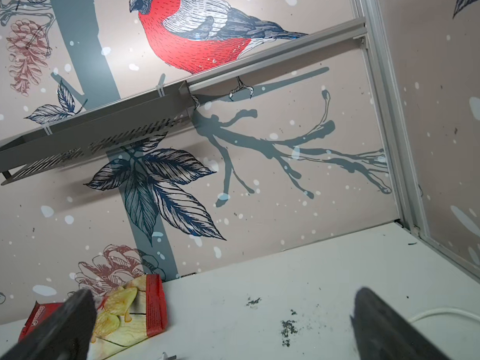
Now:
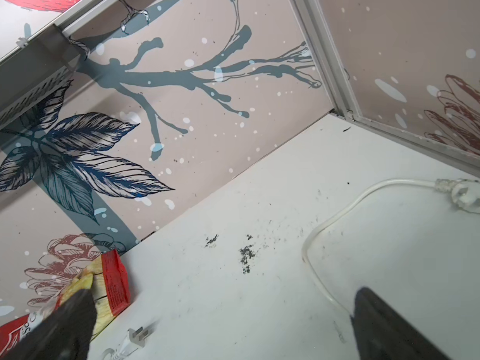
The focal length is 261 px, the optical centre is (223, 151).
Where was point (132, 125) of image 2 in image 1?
[210, 171]
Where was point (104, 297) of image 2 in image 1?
[143, 315]
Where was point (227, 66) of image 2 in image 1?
[306, 149]
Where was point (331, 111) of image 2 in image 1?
[396, 221]
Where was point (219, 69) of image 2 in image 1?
[298, 149]
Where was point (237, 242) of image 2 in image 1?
[280, 314]
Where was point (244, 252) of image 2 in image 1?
[286, 325]
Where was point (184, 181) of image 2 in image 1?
[237, 235]
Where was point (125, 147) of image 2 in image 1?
[198, 187]
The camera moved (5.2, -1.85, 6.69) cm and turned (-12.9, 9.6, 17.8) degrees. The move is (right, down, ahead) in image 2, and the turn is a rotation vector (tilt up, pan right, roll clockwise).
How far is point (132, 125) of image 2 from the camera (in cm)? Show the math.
In image 1: (210, 171)
Lens distortion: small
Corrected for the turn = (210, 171) rotated by (12.9, -9.6, -17.8) degrees = (163, 123)
Shift in x = 163 - 132 = 31 px
Pixels from centre = 163 - 223 = -60 px
Depth = (focal length * move right - pixels from centre * move ahead) / shift = (261 * 5.2 - (-60) * 6.69) / 31 = (1357.2 - (-401.4)) / 31 = 1758.6 / 31 = 56.7 cm
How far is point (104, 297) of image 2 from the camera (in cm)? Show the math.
In image 1: (143, 315)
Lens distortion: small, but non-square pixels can throw off triangulation
Estimated depth ≈ 45.9 cm
